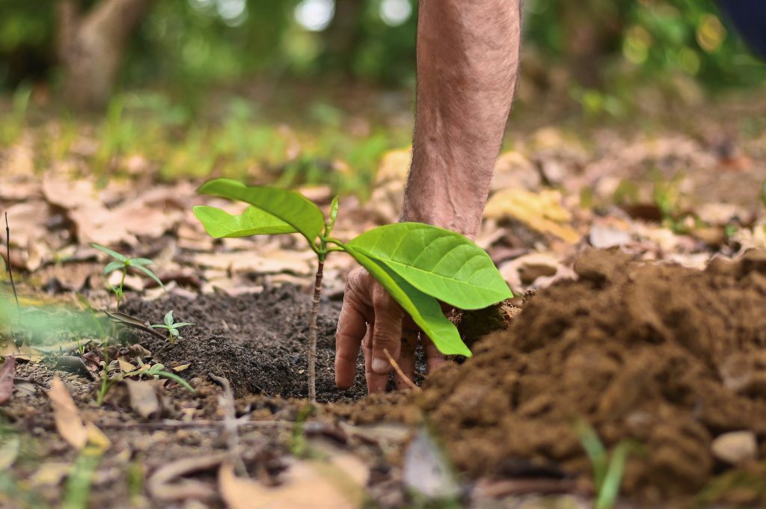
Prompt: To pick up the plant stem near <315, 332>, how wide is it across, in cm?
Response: 0.7 cm.

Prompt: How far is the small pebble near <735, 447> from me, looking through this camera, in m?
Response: 0.691 m.

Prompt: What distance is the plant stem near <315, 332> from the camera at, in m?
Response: 0.897 m.

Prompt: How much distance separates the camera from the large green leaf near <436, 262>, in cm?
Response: 86.8 cm.

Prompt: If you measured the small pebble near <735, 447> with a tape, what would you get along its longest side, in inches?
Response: 1.1 in.

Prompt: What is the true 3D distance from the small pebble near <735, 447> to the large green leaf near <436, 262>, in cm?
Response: 26.9 cm.

